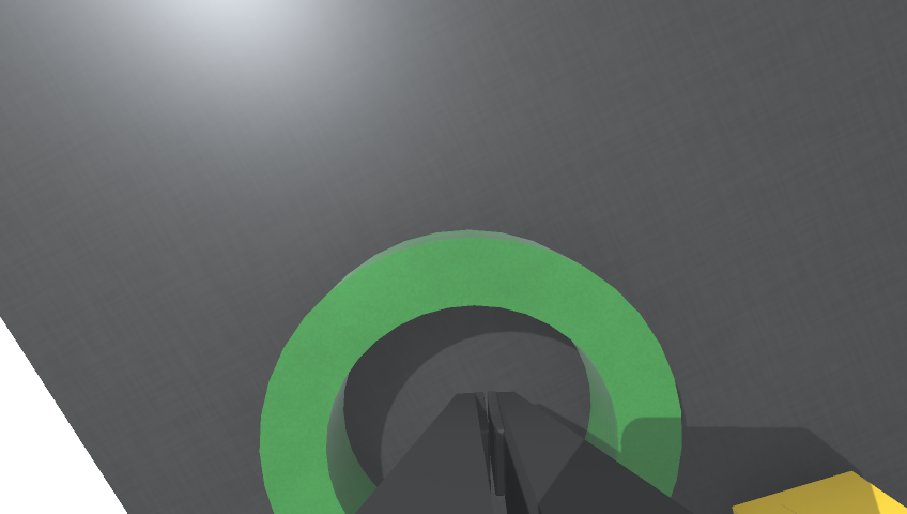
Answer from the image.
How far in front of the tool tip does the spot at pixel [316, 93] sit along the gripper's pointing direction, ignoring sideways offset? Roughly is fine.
2 cm
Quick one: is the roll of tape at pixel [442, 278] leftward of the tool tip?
yes
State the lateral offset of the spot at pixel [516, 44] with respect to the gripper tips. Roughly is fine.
right by 1 cm
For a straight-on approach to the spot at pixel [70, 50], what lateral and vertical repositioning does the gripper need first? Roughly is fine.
left by 11 cm, up by 10 cm
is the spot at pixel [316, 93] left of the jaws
yes
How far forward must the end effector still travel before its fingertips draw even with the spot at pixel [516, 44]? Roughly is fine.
2 cm
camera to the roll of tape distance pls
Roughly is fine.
12 cm
